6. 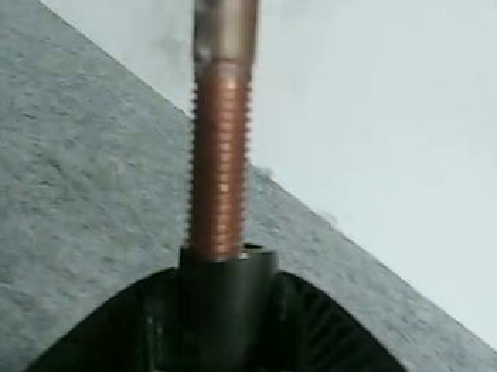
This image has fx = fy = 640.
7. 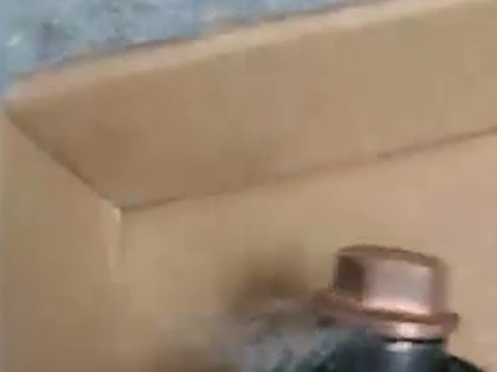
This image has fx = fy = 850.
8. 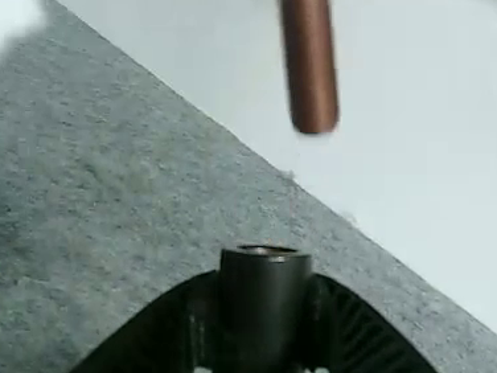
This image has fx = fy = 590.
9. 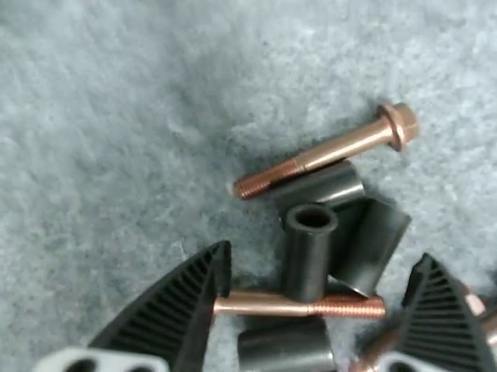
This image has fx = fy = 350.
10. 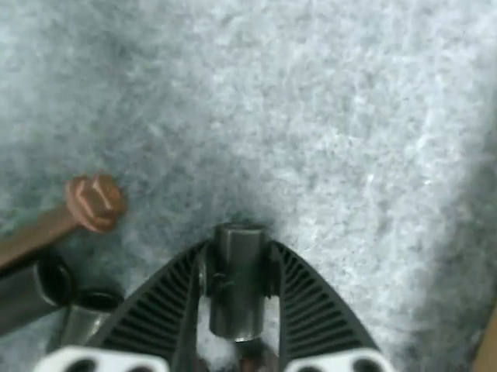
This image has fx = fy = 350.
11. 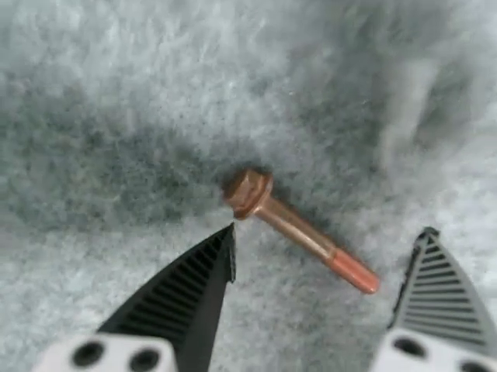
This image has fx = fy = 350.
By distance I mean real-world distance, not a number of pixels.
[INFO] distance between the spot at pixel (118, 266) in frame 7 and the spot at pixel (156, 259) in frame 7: 0.3 inches
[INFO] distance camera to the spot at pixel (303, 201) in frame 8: 18.6 inches
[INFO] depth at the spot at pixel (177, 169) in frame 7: 6.2 inches
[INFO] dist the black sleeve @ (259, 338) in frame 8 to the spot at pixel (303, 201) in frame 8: 14.0 inches
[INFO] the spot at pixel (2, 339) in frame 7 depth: 4.7 inches
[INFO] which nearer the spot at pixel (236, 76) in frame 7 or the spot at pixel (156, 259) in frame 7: the spot at pixel (236, 76) in frame 7
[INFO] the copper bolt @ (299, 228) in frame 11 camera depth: 5.6 inches
